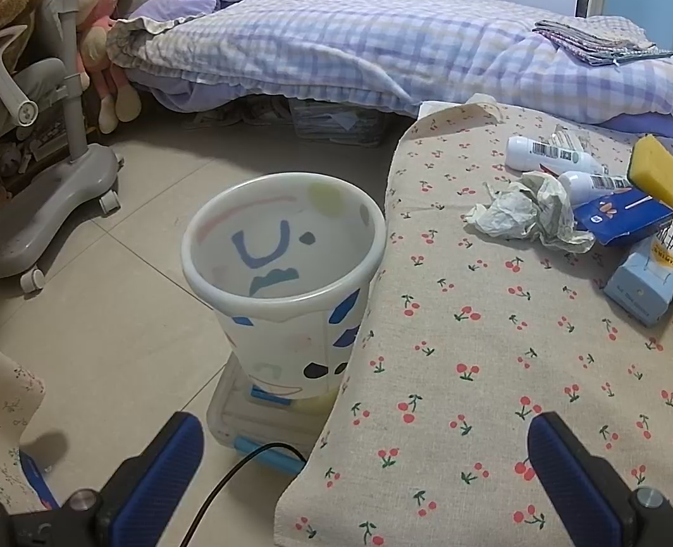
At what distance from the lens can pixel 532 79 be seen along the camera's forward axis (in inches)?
19.76

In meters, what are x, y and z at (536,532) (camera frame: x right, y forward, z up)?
(0.097, 0.141, -0.126)

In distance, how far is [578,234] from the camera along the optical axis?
0.265m

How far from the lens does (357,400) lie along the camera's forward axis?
0.219 meters

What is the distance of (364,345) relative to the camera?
9.82 inches

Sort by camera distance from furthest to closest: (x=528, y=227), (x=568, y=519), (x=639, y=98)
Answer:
1. (x=639, y=98)
2. (x=528, y=227)
3. (x=568, y=519)

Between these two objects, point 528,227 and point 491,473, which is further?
point 528,227

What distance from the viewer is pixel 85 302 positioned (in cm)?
72.9

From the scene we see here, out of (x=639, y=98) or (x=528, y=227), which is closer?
(x=528, y=227)

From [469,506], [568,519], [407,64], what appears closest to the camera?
[568,519]

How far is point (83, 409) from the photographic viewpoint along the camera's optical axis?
0.547 meters

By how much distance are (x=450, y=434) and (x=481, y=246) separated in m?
0.159

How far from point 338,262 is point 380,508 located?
312 mm

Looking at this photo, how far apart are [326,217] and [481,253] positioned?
0.191 metres

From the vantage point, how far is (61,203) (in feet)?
2.842

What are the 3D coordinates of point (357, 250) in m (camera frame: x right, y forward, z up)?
(0.022, 0.403, 0.024)

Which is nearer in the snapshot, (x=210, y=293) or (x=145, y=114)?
(x=210, y=293)

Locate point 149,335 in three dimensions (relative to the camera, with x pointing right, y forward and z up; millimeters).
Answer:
(-347, 655, -107)

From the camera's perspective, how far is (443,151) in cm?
43.0

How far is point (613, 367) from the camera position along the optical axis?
20.3 cm

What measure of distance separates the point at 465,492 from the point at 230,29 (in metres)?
1.112

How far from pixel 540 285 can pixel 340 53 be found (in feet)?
2.158

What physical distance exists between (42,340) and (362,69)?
86.7 centimetres
